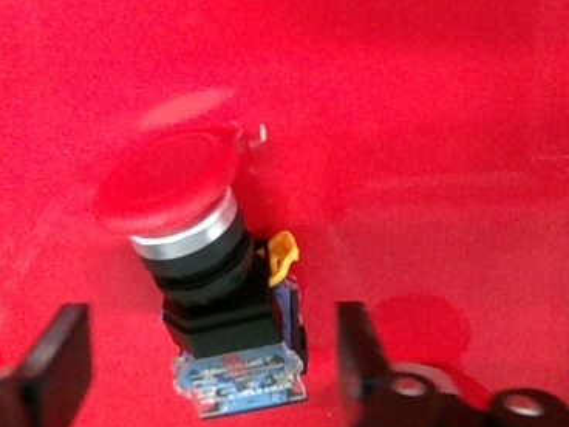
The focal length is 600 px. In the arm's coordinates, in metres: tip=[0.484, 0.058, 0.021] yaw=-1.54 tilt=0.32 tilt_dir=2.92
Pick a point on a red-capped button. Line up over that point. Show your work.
Red-capped button: pixel (166, 184)
Going straight down, the gripper lands at: (214, 355)
Offset right in the image: about -0.009 m
Offset up in the image: about 0.054 m
Image right, in the arm's axes = (cos(yaw), sin(yaw)) = (cos(-1.54), sin(-1.54)) = (0.031, -1.000)
Image up, in the arm's axes = (-sin(yaw), cos(yaw)) = (1.000, 0.031)
Move = offset right * image right + offset up * image up = -0.009 * (0.031, -1.000) + 0.054 * (1.000, 0.031) = (0.054, 0.011) m
Target = tip + move = (0.484, 0.058) + (0.054, 0.011) = (0.538, 0.069) m
Distance to move = sqrt(0.054^2 + 0.011^2) = 0.055 m
Lined up before moving (within 0.02 m)? 0.055 >= 0.02, so no
